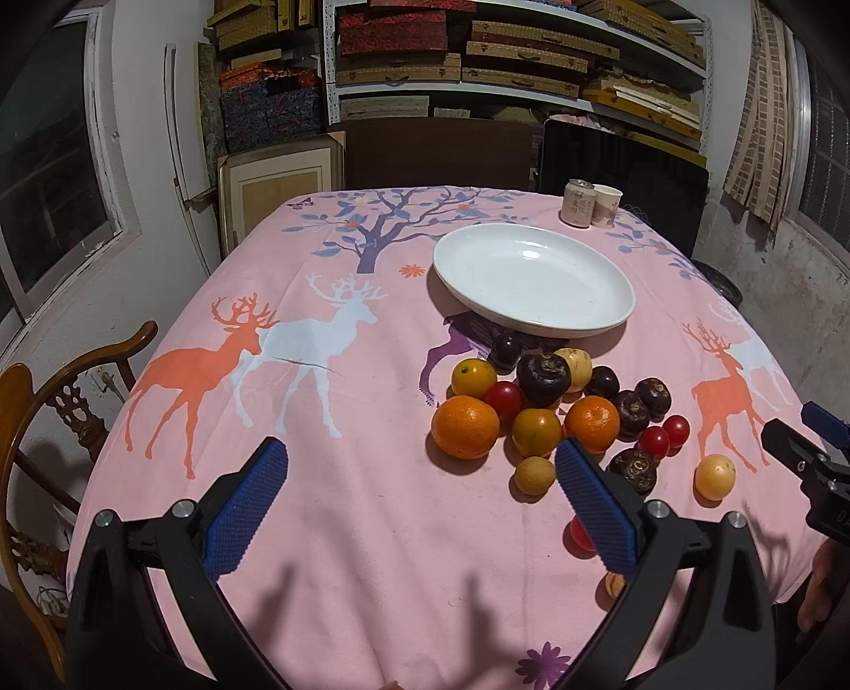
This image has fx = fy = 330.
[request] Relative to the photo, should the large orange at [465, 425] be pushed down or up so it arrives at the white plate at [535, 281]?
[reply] up
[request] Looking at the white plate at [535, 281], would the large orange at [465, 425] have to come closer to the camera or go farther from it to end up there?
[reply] farther
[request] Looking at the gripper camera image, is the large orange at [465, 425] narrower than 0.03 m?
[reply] no
